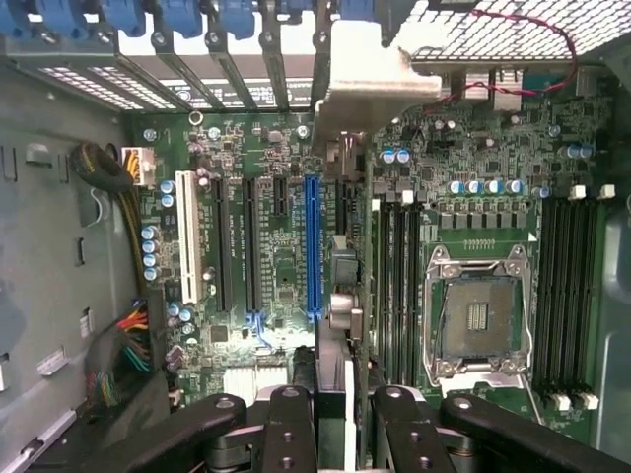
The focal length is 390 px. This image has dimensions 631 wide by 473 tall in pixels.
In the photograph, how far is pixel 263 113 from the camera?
0.832ft

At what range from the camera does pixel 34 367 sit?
0.166 meters

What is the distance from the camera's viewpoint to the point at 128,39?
0.473 ft

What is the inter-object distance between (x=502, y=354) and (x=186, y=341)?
8.83 inches

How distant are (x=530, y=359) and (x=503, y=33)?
22.0 centimetres

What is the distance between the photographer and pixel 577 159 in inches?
10.39

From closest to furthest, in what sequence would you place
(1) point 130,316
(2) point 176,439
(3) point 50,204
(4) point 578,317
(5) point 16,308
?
(2) point 176,439, (5) point 16,308, (3) point 50,204, (1) point 130,316, (4) point 578,317

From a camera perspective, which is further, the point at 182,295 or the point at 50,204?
the point at 182,295

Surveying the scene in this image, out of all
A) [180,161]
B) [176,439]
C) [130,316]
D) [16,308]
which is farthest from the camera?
[180,161]

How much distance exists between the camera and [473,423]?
0.300 ft

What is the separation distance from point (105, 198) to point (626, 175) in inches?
12.85

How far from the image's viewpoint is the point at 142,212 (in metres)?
0.258

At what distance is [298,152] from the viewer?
0.258 m

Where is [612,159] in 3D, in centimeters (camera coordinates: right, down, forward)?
(20.3, -5.6, 26.1)

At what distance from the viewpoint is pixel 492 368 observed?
0.897 ft

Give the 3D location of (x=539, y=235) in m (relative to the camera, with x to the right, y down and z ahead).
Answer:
(0.157, -0.004, 0.269)

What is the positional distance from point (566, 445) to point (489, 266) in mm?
200

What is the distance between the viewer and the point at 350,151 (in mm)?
120

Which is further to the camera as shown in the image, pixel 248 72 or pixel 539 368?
pixel 539 368

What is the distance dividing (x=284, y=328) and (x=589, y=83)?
0.248 m

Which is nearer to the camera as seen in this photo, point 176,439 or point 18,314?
point 176,439

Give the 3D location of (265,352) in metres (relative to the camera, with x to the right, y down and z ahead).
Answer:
(-0.034, 0.078, 0.271)

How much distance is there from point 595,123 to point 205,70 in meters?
0.257
